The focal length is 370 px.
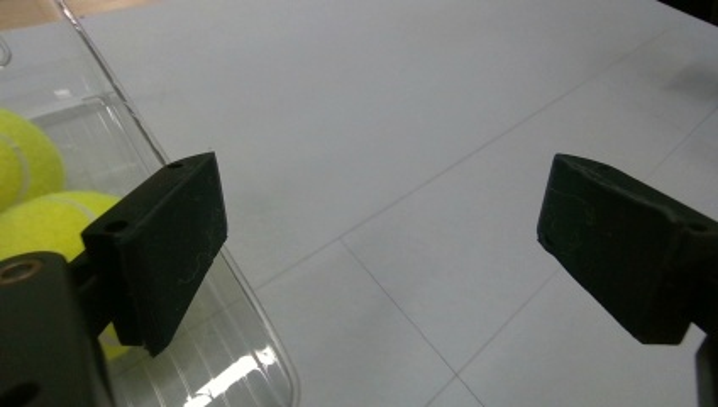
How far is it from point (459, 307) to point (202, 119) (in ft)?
0.673

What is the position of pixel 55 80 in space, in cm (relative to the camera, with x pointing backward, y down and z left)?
(-25.8, -8.7, 21.5)

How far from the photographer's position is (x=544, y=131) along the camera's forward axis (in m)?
0.290

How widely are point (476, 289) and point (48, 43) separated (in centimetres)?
36.1

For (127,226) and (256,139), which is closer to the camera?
(127,226)

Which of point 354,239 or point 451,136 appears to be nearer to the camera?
point 354,239

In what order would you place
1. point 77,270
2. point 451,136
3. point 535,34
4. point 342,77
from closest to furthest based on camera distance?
point 77,270, point 451,136, point 342,77, point 535,34

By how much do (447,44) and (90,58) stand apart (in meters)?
0.300

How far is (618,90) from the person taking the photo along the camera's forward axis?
1.113 feet

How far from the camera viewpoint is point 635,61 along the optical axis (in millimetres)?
374

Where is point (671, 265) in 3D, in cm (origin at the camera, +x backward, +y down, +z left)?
(-6.3, 1.1, -5.4)

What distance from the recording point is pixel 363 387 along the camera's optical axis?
16.5cm

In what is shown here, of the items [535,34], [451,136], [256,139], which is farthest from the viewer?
[535,34]

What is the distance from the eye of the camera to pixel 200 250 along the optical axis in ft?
0.272

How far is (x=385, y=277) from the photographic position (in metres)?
0.199

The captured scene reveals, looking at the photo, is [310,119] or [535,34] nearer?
[310,119]

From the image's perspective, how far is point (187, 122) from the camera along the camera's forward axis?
0.248 m

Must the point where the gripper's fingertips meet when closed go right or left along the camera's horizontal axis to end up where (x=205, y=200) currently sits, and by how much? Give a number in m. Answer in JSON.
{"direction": "left", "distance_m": 0.041}

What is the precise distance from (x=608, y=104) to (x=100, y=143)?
0.398 m

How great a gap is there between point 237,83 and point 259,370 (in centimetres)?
20.8

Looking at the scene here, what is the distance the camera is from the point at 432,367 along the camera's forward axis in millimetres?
174

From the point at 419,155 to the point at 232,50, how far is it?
0.181m

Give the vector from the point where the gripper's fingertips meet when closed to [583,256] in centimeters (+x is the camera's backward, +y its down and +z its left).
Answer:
(2.7, 1.6, -4.5)

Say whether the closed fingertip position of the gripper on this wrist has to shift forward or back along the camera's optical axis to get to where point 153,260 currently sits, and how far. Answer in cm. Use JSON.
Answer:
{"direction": "back", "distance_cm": 4.1}

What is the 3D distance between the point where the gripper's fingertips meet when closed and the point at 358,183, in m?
0.128

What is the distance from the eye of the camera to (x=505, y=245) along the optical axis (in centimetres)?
22.1

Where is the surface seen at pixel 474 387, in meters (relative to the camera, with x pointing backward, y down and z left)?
(-0.171, 0.086, -0.054)
